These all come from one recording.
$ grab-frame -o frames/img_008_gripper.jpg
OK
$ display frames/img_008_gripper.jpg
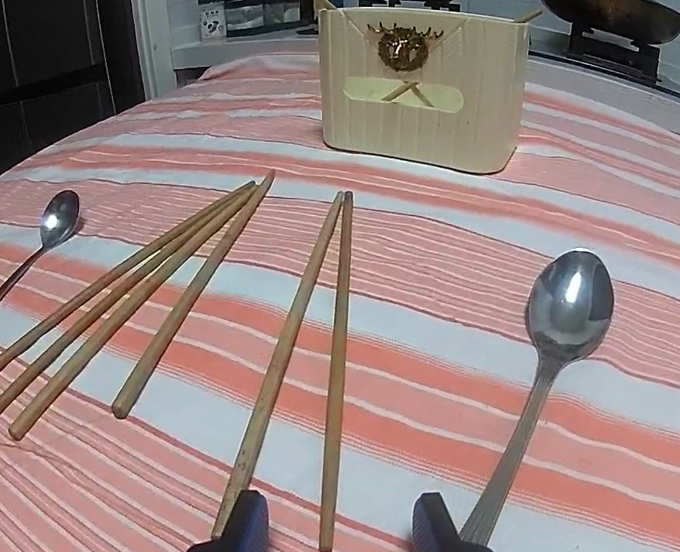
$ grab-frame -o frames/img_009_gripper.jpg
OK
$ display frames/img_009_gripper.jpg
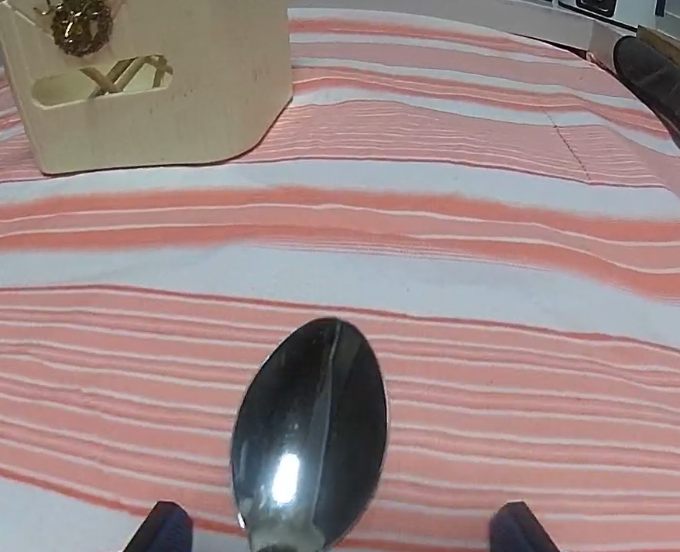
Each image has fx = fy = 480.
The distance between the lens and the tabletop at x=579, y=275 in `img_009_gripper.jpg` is 17.6 cm.
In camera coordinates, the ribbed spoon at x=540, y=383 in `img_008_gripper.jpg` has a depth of 17.6 cm.
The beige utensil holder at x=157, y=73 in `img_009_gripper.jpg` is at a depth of 22.3 cm.
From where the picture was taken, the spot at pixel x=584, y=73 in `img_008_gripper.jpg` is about 61.3 cm away.
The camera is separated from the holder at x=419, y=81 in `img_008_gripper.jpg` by 34.2 cm.
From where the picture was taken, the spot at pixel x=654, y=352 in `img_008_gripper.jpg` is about 19.0 cm away.
